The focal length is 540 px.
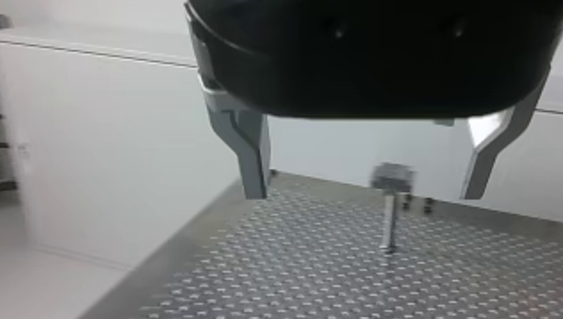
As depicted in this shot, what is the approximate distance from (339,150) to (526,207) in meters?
0.448

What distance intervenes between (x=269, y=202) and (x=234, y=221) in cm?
7.0

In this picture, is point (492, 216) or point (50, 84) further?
point (50, 84)

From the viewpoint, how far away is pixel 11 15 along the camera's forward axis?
1.865 m

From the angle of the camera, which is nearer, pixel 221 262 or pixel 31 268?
pixel 221 262

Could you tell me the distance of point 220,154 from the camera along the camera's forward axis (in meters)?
1.459

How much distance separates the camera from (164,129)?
148.7cm

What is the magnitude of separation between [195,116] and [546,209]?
884 mm

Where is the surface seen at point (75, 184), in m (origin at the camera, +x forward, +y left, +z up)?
(1.697, 0.620, -0.076)

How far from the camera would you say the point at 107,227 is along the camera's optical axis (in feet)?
5.640

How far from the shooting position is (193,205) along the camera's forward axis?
61.45 inches

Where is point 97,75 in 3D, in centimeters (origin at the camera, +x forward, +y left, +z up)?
(150.0, 49.2, 22.5)

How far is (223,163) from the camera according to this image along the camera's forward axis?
146.6cm

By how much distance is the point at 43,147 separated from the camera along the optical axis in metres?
1.681

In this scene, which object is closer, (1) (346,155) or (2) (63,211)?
(1) (346,155)

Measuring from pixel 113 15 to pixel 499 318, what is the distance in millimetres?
1525

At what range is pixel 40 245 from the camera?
1878 mm

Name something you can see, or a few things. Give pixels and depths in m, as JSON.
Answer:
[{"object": "clip", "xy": [391, 212], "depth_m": 0.623}]
